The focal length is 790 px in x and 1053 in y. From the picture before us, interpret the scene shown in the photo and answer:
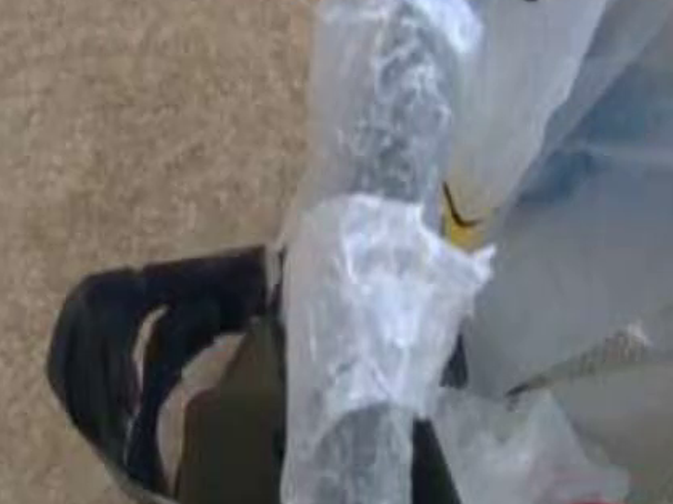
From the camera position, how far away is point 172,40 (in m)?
0.369

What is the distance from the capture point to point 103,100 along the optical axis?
13.69 inches

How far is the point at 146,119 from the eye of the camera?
13.89 inches

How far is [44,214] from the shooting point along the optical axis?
1.057ft

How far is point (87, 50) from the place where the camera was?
1.156 ft

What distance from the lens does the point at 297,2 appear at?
39.9 cm

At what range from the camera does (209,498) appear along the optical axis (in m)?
0.110

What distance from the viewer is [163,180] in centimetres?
34.7

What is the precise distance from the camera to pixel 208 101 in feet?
1.202

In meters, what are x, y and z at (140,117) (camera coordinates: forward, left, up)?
(0.352, 0.088, 0.045)
